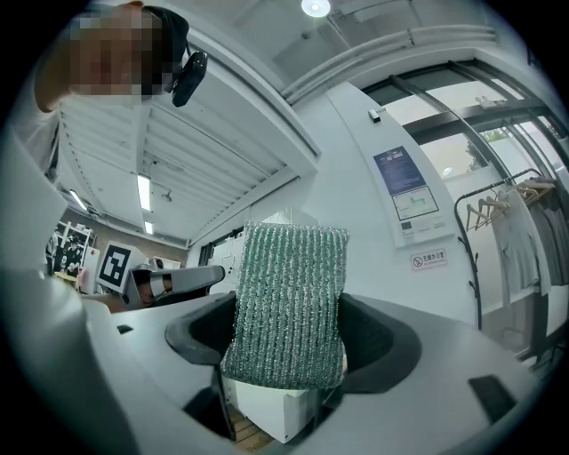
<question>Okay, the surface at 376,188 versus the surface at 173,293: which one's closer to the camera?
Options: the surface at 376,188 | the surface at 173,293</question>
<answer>the surface at 173,293</answer>
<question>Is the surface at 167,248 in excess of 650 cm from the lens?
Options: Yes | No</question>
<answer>No</answer>
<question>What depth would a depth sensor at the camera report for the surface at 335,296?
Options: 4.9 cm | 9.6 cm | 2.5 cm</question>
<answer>9.6 cm</answer>
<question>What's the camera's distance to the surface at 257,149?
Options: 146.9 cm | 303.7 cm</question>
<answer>146.9 cm</answer>
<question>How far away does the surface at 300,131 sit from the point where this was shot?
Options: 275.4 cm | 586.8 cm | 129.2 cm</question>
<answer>129.2 cm</answer>
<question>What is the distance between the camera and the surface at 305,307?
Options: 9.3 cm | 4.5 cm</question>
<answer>9.3 cm</answer>
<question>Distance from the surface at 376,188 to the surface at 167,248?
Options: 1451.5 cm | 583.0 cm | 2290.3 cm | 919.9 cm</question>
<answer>583.0 cm</answer>
